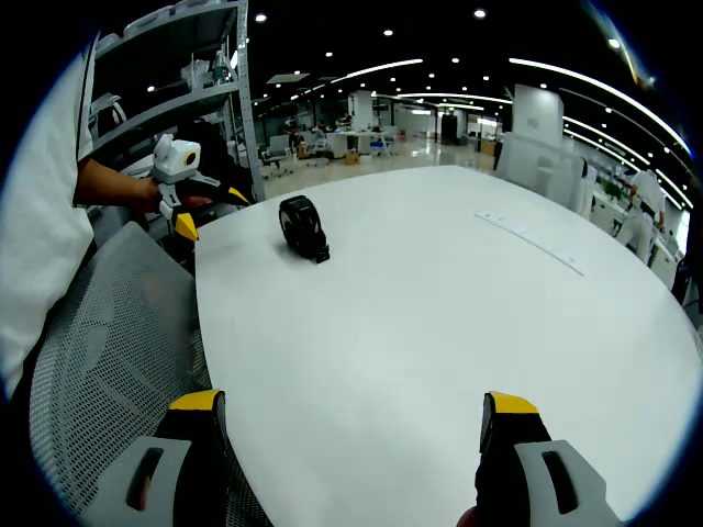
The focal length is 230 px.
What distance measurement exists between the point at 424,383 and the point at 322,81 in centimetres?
657.4

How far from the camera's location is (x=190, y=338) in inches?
9.78

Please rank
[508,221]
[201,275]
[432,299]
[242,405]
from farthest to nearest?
[508,221] → [201,275] → [432,299] → [242,405]

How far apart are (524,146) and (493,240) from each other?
35.15 inches

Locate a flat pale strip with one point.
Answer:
(534, 240)

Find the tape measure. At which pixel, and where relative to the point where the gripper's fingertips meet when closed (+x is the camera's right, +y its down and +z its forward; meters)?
[302,225], offset (-0.081, -0.140, 0.205)

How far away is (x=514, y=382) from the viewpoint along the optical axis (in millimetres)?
163

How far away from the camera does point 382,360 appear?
0.200m

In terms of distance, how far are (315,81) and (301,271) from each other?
637.1cm

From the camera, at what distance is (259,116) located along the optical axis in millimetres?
4453

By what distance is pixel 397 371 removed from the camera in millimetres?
190

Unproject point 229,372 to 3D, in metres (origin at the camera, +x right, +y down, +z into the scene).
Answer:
(-0.123, 0.092, 0.192)

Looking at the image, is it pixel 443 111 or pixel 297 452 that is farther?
pixel 443 111

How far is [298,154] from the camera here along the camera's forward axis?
4.691 m

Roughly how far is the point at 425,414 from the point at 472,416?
41 mm

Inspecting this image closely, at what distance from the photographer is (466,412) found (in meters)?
0.152

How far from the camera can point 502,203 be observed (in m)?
0.501

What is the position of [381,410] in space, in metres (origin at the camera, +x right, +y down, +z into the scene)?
(0.022, 0.104, 0.164)

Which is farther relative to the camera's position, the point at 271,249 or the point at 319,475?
the point at 271,249
